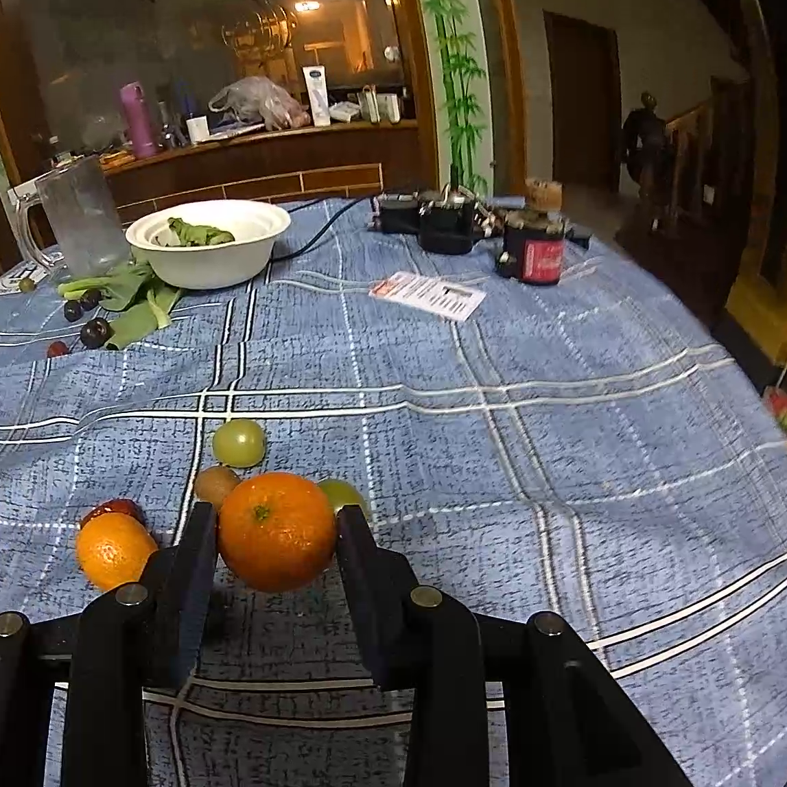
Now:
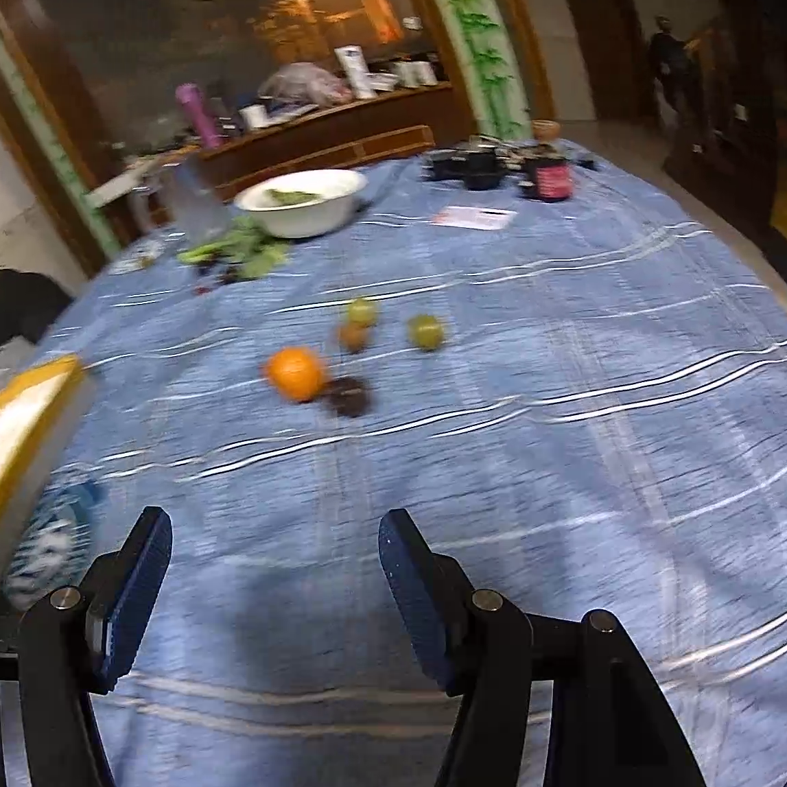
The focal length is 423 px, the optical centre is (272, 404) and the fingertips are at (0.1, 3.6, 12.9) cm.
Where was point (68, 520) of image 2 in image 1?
out of view
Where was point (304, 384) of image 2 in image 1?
[114, 577]
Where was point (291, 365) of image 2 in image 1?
[102, 545]
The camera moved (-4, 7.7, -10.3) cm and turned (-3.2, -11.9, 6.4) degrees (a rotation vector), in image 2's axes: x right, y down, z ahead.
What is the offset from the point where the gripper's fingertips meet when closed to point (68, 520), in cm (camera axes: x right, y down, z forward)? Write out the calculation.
Match in image 1: out of view, so can't triangulate
Depth by eye ≈ 26.8 cm
Right of the camera ≈ -14.6 cm
Down from the camera ≈ 8.3 cm
From the fingertips = (right, down, depth) - fingertips = (-14.6, 8.3, 26.8) - (0.1, 3.6, 12.9) = (-14.7, 4.7, 13.9) cm
Between the fingers? no
